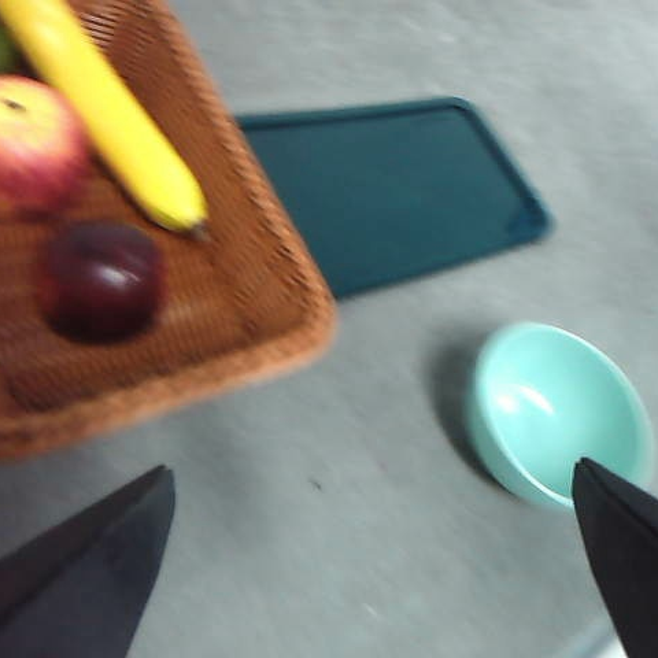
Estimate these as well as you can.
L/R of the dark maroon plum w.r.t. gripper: left
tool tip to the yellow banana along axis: 27.0 centimeters
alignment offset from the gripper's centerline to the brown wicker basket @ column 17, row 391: left by 18.2 centimeters and down by 6.9 centimeters
